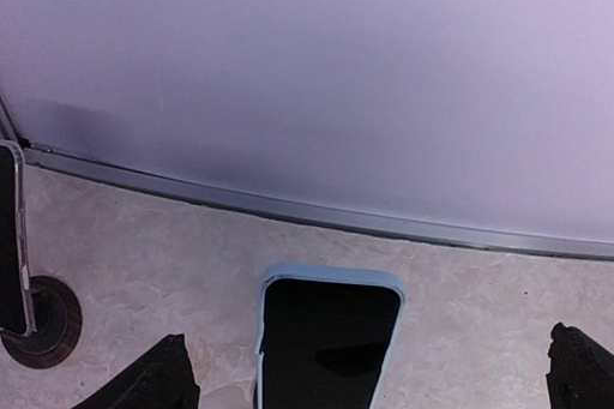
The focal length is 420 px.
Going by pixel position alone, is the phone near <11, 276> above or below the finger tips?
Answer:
Above
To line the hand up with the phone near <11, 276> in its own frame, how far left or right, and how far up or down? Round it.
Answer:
Left 26 cm, down 9 cm
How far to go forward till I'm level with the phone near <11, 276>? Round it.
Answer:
10 cm
